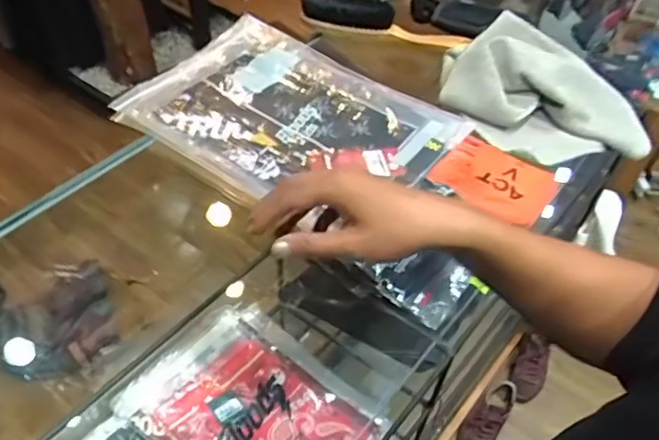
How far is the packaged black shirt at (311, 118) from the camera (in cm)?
62.6
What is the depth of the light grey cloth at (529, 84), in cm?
63.8
